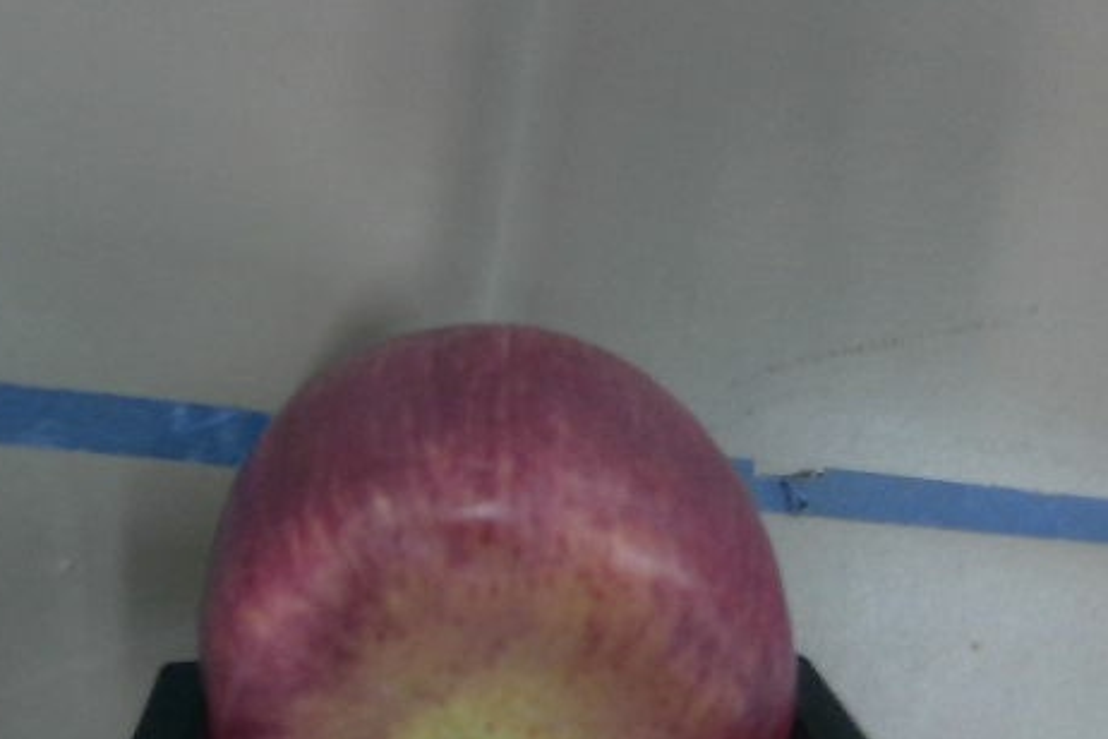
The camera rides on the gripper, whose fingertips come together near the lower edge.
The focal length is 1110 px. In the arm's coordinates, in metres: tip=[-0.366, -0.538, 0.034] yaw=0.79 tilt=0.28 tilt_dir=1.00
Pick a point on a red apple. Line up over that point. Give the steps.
Red apple: at (495, 629)
Spot straight below the gripper: (478, 703)
Offset right in the image ~ -0.007 m
Offset up in the image ~ 0.020 m
Image right, in the arm's axes = (cos(yaw), sin(yaw)) = (cos(0.79), sin(0.79)) = (0.704, 0.710)
Image up, in the arm's axes = (-sin(yaw), cos(yaw)) = (-0.710, 0.704)
Move = offset right * image right + offset up * image up = -0.007 * (0.704, 0.710) + 0.020 * (-0.710, 0.704) = (-0.019, 0.009) m
New position = tip + move = (-0.366, -0.538) + (-0.019, 0.009) = (-0.385, -0.529) m
Distance to move = sqrt((-0.019)**2 + 0.009**2) = 0.021 m
Already lined up (within 0.02 m)? 0.021 >= 0.02, so no
